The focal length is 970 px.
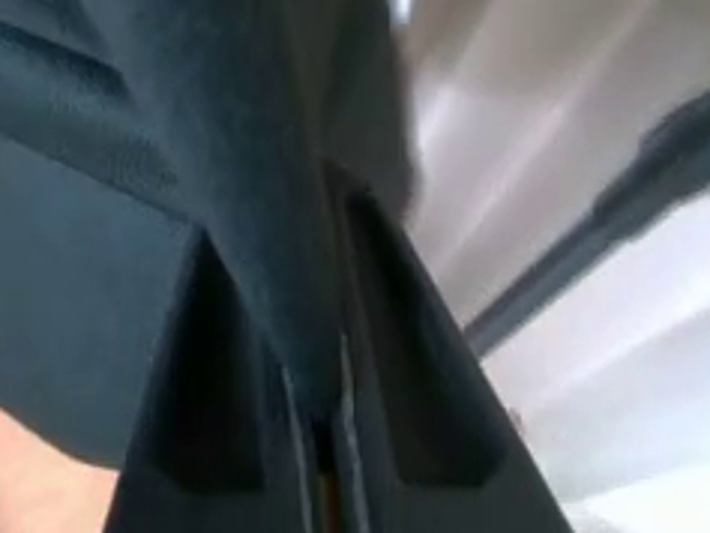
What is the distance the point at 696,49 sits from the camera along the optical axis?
2.156 ft

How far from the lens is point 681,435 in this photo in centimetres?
88.6

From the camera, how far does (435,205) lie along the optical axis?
3.395ft

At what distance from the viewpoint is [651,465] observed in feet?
3.06

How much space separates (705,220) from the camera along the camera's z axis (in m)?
0.78
